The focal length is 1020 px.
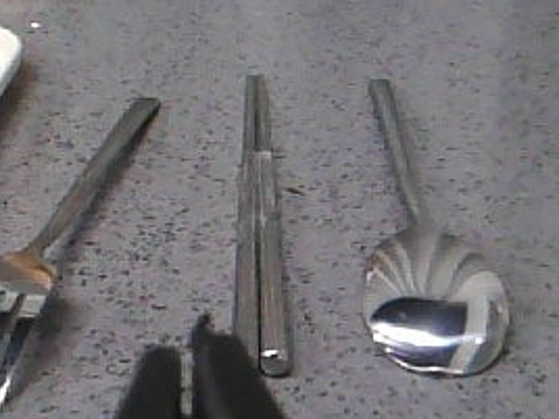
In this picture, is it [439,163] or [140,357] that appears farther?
[439,163]

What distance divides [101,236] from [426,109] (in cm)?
15.0

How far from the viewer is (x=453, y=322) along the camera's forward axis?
0.875 ft

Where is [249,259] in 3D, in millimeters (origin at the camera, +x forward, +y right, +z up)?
(299, -9, -14)

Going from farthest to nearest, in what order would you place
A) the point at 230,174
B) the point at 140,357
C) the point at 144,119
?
the point at 144,119 > the point at 230,174 > the point at 140,357

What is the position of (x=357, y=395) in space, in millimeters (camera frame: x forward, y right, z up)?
(252, 18, -44)

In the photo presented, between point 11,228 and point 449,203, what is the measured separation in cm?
13.8

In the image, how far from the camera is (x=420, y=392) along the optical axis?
0.254 m

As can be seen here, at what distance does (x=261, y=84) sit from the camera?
0.411 m

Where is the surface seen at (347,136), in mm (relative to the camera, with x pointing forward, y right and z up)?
(374, 24, 26)

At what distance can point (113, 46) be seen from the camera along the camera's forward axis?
1.461 feet

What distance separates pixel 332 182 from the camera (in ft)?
1.128

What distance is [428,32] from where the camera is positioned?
0.472 meters

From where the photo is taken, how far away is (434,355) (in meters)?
0.261

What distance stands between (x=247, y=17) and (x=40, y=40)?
0.324 feet

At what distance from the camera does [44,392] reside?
24.6 centimetres

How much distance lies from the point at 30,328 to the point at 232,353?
152 millimetres

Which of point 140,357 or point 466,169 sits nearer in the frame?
point 140,357

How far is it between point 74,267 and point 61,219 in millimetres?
24

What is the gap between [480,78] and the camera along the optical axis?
42.7 centimetres

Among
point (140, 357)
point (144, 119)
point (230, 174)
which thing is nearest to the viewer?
point (140, 357)

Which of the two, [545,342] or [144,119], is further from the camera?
[144,119]

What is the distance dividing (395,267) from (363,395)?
4.5 cm
